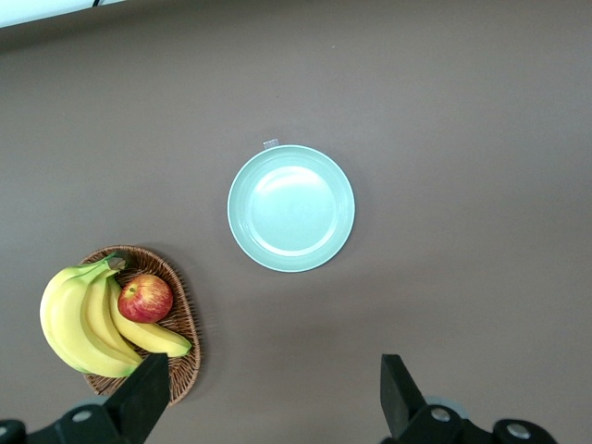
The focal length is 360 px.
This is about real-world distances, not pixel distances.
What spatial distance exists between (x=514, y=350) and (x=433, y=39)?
51.0cm

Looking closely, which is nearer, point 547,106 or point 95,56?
point 547,106

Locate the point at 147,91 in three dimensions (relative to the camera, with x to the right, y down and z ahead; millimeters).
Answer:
(-248, -221, 583)

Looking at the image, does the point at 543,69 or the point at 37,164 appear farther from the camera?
the point at 37,164

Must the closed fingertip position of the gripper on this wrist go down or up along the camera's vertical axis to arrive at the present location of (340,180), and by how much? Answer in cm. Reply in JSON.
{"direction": "up", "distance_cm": 13.2}

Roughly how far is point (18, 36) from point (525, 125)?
830mm

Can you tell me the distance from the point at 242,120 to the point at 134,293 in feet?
1.035

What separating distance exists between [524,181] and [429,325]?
0.888 feet

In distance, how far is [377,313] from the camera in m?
0.583

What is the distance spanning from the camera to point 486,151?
21.96 inches

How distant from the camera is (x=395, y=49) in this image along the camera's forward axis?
1.826 ft

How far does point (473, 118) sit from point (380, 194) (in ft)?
0.606

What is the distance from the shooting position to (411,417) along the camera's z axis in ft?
0.367

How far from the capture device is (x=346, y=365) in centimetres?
59.1

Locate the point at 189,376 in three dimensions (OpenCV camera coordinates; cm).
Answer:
(-17.9, 24.5, 58.2)

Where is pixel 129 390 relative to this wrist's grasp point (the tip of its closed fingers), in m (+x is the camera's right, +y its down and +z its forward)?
(-0.046, -0.008, -0.046)

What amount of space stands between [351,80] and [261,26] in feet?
0.552

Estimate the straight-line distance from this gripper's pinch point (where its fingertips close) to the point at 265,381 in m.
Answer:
0.482

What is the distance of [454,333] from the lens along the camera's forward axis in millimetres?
577

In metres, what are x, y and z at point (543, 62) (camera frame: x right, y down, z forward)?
(0.375, -0.251, 0.545)

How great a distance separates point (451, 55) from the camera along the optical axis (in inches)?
21.74

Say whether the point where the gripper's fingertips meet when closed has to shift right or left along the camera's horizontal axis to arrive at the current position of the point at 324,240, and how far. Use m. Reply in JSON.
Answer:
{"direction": "right", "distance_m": 0.050}

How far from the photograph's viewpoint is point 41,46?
587mm

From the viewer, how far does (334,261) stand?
0.581 meters
